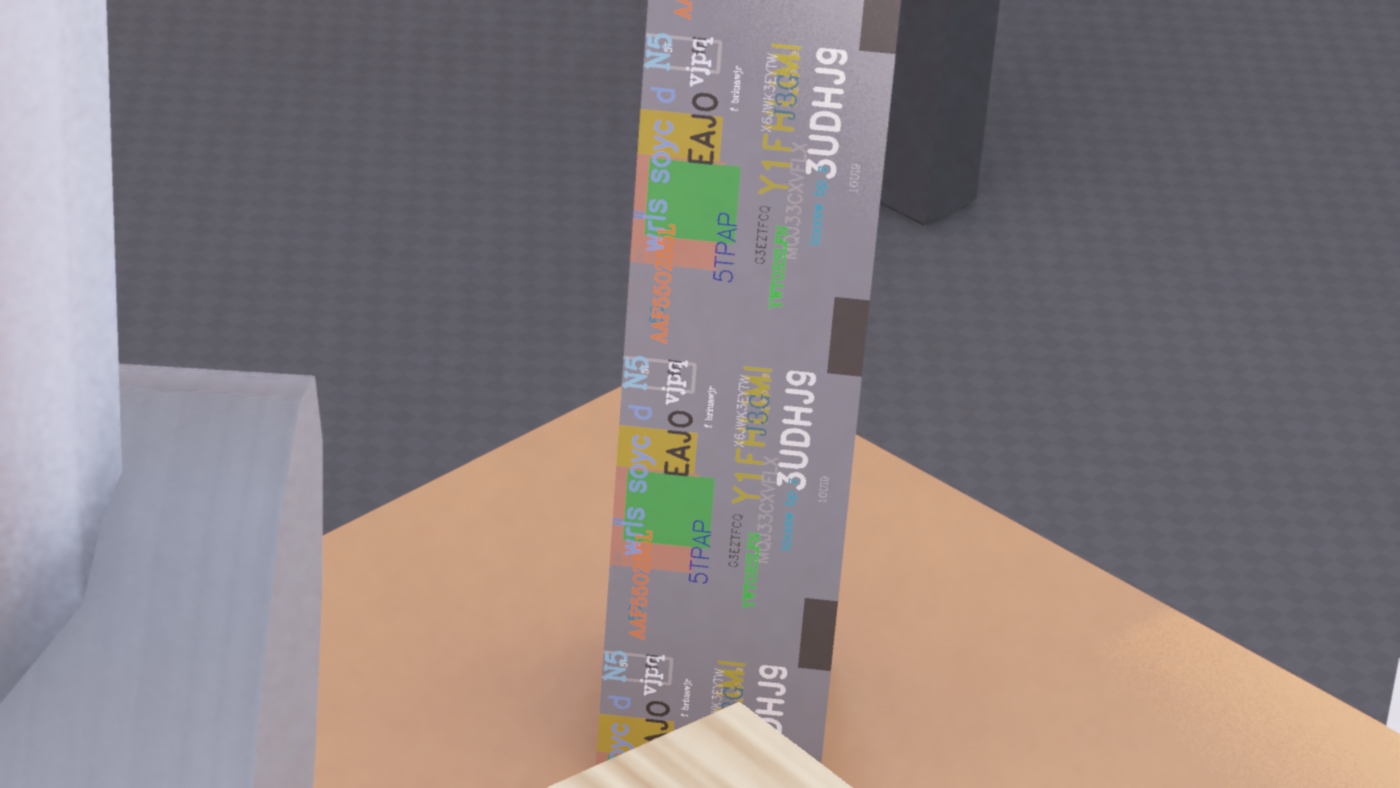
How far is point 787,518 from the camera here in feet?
2.357

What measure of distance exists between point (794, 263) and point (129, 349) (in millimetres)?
1566

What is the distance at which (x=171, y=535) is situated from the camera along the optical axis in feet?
1.400

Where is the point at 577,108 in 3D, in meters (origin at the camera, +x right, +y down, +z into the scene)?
(-0.072, -0.168, 2.485)

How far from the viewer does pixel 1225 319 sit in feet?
7.642

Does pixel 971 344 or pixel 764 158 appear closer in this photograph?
pixel 764 158

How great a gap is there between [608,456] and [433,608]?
64 mm

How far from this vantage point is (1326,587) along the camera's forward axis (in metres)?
2.113

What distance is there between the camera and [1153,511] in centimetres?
216.1

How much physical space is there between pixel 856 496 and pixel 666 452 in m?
0.124

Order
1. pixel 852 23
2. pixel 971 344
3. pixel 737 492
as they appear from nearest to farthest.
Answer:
pixel 852 23, pixel 737 492, pixel 971 344

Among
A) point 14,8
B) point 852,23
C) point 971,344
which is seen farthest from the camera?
point 971,344

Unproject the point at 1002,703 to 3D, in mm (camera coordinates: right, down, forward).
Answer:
(56, 57, 777)

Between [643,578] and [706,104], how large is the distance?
9.3cm

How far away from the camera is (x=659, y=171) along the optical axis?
2.247 ft

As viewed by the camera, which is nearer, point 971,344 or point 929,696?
point 929,696

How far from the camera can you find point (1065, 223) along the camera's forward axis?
2.408 meters

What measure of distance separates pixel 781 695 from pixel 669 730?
0.071 ft

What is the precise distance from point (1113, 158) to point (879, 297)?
227 millimetres

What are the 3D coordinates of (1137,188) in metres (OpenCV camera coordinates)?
(0.254, -0.119, 2.449)

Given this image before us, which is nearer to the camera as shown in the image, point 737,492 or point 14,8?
point 14,8

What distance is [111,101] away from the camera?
245.3 cm

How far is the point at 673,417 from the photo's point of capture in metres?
0.710
